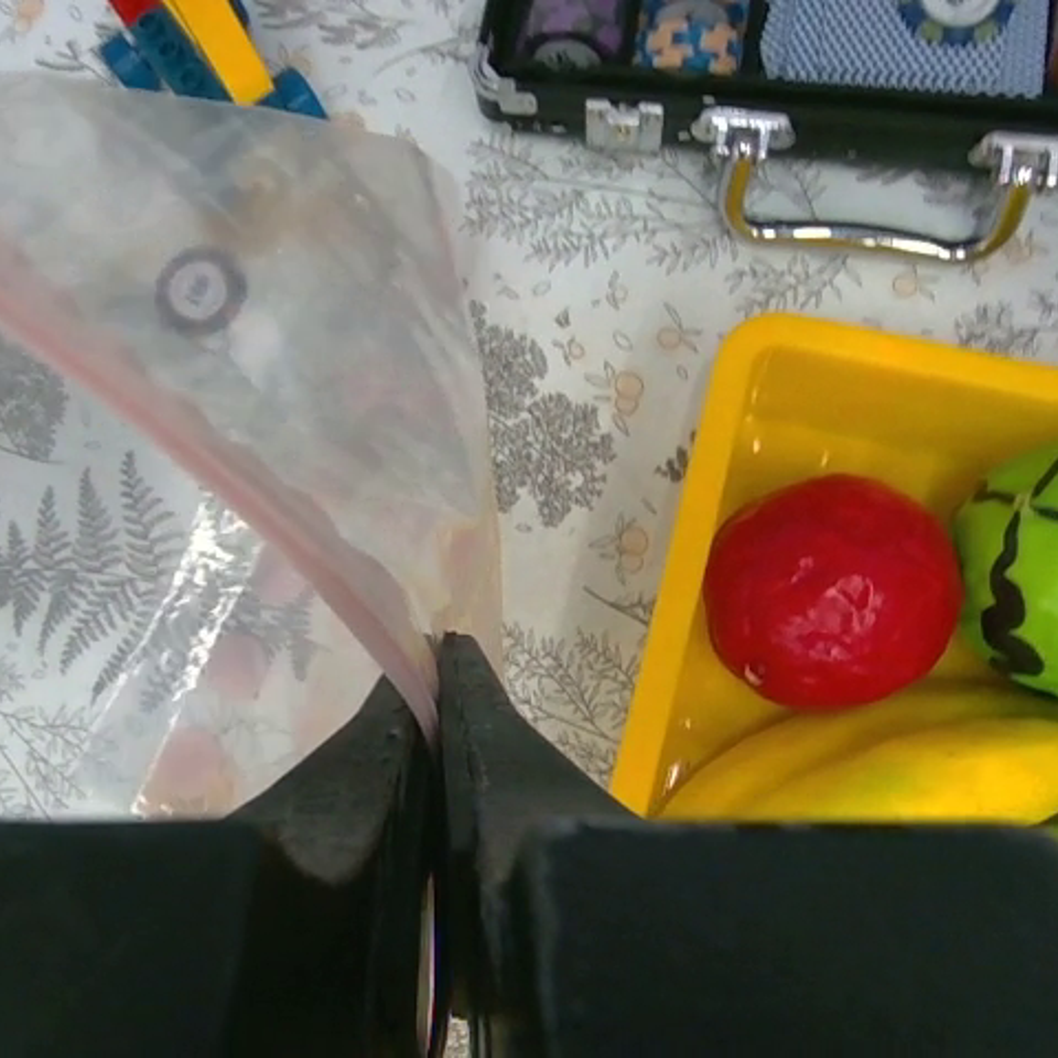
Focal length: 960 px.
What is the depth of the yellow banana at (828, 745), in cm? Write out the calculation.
Actual size: about 11.1 cm
Edges: (670, 794), (1009, 690)
Apparent size = sqrt((1009 - 670)^2 + (794 - 690)^2) = 355 px
Distance = focal length * actual size / apparent size = 960 * 11.1 / 355 = 30.0 cm
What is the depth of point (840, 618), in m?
0.269
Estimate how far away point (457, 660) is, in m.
0.128
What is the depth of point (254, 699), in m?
0.365
